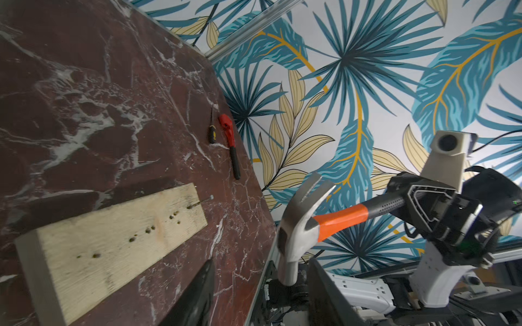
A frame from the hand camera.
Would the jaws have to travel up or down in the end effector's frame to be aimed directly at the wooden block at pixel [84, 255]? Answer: down
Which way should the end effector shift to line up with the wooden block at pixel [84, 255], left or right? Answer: left
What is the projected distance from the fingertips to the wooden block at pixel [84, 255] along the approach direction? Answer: 5.4 cm
